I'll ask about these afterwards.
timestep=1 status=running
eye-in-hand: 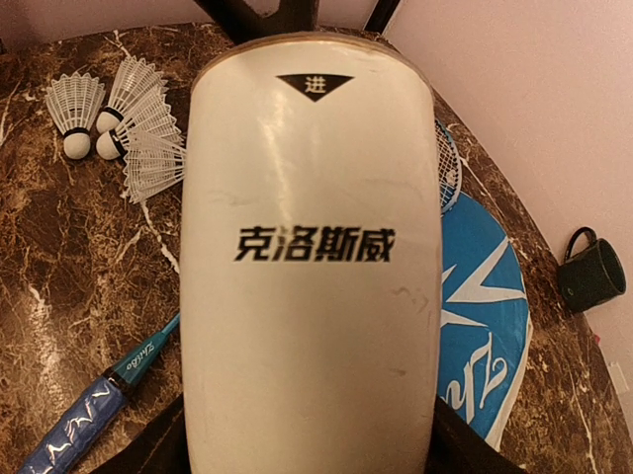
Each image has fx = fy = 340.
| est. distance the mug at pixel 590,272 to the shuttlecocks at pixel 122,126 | 58.0 centimetres. |
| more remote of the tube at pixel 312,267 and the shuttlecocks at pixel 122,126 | The shuttlecocks. |
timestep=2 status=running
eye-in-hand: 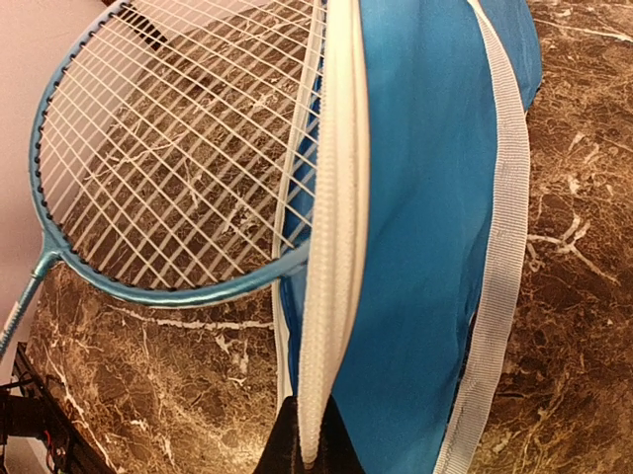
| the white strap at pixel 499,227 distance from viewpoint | 20.0 centimetres. |
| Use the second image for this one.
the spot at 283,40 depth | 40.2 centimetres. |
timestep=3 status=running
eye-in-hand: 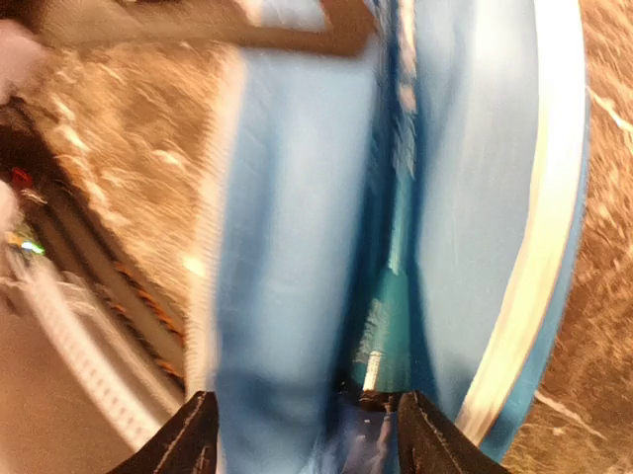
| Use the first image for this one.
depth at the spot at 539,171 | 45.5 centimetres. |
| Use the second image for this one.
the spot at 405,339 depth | 18.8 centimetres. |
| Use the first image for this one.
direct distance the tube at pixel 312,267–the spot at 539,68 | 57.1 centimetres. |
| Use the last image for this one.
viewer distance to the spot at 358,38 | 7.8 centimetres. |
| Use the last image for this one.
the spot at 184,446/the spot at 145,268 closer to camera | The spot at 184,446. |
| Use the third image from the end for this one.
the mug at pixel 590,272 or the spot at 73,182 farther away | The mug at pixel 590,272. |
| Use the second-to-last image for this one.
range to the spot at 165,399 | 27.8 centimetres. |
